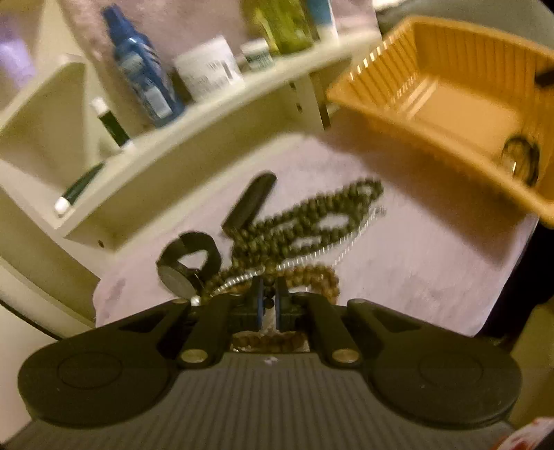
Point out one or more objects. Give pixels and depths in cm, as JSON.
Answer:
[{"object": "shelf", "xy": [208, 138], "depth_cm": 32.9}, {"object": "orange tray", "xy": [398, 100], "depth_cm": 27.7}]

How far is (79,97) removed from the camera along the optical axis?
21.2 cm

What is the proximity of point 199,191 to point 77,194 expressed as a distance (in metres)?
0.15

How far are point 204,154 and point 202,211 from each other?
0.10 m

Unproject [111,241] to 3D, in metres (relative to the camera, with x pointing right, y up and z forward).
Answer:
(-0.218, -0.029, 0.307)

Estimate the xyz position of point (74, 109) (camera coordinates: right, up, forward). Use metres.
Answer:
(-0.227, 0.128, 0.216)

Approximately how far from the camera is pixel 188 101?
25.3cm

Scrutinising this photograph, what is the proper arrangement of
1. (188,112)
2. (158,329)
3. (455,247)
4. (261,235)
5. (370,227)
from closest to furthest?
(158,329)
(455,247)
(370,227)
(261,235)
(188,112)

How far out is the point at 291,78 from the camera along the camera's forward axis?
0.797 ft

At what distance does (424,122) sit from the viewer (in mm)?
242

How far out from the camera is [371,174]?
22.5cm

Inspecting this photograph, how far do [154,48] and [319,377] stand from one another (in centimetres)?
28.2

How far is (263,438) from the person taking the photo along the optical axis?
34mm

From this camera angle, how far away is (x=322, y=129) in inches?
12.03

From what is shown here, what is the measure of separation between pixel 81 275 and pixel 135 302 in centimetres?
21.0

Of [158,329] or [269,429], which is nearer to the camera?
[269,429]

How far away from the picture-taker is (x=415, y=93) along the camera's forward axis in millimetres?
267
